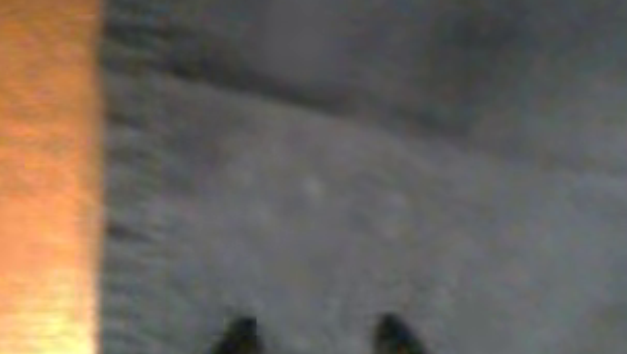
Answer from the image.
Less than 280mm between the lens and the shorts at (532, 154)?
[1] Yes
[2] No
1
How much is the distance from pixel (510, 234) to the shorts at (532, 154)?
[1] 40mm
[2] 18mm
[3] 87mm
2
Between pixel (265, 19) and pixel (38, 338), how far is it?
[1] 53mm
[2] 102mm
2
Between pixel (199, 315) and pixel (373, 112), what's the distance?
[1] 122mm
[2] 66mm
2
How far is pixel (545, 69) from where the picture was taken?
[1] 61mm
[2] 133mm
2
What depth does the camera see pixel (118, 179) at?
[1] 91mm
[2] 29mm
[3] 52mm
[4] 159mm
4
How far does pixel (373, 112) lie from the point of view of this shot?
[1] 143mm
[2] 77mm
1
